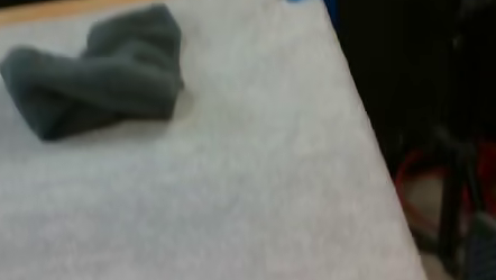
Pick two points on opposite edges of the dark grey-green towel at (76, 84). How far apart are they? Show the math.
True size ≈ 16.7 cm
Opposite edges: (15, 102), (178, 57)
Apparent size = sqrt((178 - 15)^2 + (102 - 57)^2) = 169 px
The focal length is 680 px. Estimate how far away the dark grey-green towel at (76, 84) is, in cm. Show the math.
Distance = focal length * true size / apparent size = 680 * 16.7 / 169 = 67.2 cm
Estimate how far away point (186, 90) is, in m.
0.680
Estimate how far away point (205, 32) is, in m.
0.747
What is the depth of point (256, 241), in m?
0.532
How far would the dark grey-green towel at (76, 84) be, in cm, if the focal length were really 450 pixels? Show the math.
Distance = focal length * true size / apparent size = 450 * 16.7 / 169 = 44.5 cm
